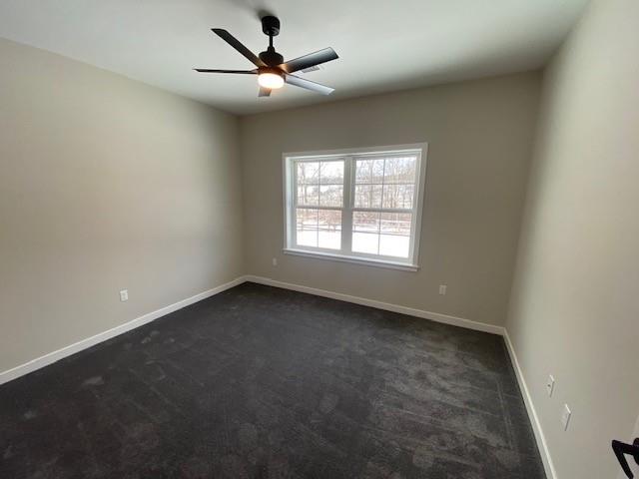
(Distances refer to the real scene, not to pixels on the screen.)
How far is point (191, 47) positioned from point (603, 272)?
293 centimetres

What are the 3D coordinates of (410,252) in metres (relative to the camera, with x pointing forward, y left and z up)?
(3.10, -1.11, -0.16)

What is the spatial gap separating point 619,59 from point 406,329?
2483 millimetres

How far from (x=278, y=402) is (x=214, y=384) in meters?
0.55

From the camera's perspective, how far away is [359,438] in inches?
61.1

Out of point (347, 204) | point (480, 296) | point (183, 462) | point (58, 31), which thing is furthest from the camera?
point (347, 204)

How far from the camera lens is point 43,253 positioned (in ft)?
7.01

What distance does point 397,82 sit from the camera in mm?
2615

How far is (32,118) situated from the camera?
78.9 inches

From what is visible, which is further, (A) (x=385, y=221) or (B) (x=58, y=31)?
(A) (x=385, y=221)

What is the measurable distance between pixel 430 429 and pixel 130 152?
11.6ft

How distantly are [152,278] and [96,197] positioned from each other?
104 centimetres

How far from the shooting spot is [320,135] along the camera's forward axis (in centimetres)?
334

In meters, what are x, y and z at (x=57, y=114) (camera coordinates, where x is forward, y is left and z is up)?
(2.13, 2.19, 1.05)

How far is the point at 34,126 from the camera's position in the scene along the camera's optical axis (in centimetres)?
202

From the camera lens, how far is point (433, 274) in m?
2.95

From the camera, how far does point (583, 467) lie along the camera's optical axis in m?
1.08

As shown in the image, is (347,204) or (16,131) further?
(347,204)

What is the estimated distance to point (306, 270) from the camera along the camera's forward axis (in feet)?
12.5

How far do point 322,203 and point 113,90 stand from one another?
252 cm

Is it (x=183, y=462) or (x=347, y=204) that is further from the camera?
(x=347, y=204)

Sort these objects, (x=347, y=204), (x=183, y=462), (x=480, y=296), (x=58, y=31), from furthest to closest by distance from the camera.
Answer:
1. (x=347, y=204)
2. (x=480, y=296)
3. (x=58, y=31)
4. (x=183, y=462)

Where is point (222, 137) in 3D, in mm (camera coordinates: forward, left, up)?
(3635, 1390, 1461)
